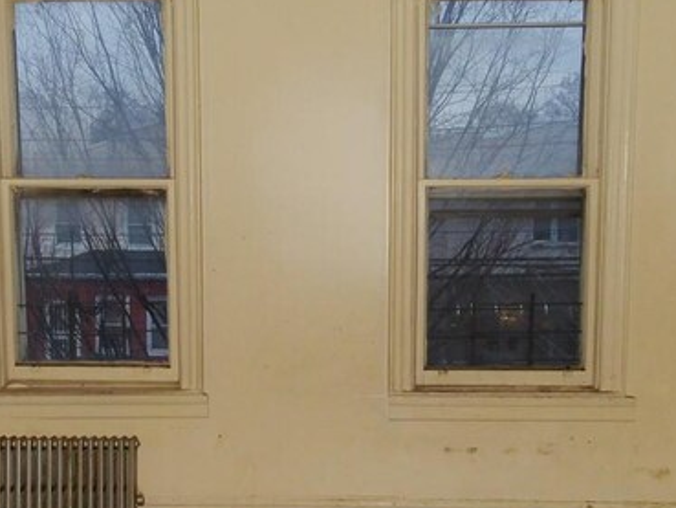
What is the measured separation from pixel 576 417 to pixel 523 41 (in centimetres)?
150

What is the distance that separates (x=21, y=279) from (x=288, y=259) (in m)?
1.14

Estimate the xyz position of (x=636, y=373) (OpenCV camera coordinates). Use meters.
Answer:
(1.18, 0.47, 3.23)

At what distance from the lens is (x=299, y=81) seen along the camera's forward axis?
3191 mm

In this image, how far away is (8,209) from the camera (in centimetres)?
328

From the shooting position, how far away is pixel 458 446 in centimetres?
325

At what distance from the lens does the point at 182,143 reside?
10.6 ft

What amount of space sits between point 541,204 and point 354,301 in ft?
2.78

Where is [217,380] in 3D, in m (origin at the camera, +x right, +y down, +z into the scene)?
(-0.49, 0.51, 3.23)

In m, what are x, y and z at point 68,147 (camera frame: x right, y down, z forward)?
(-1.11, -0.44, 3.32)

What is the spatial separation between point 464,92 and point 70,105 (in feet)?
5.24

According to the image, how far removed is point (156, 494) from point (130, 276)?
2.97 feet

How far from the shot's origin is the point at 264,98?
3.19m

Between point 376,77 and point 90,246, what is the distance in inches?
53.1

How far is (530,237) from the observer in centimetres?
332

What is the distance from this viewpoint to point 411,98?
10.6 feet

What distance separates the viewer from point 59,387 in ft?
10.8

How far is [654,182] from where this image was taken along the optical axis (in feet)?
10.5
